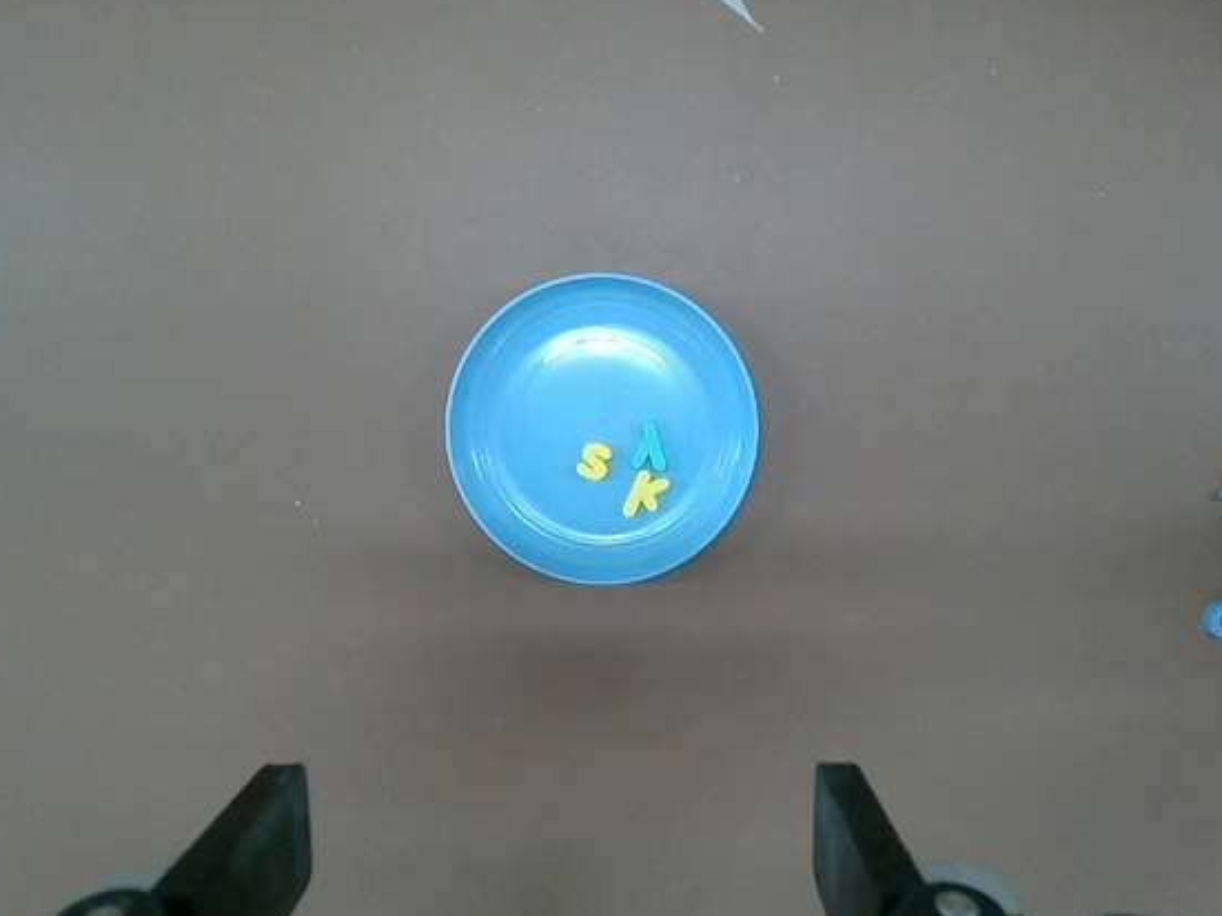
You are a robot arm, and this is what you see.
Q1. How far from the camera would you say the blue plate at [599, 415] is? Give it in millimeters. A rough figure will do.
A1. about 559 millimetres

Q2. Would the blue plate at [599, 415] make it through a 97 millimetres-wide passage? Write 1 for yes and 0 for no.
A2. 0

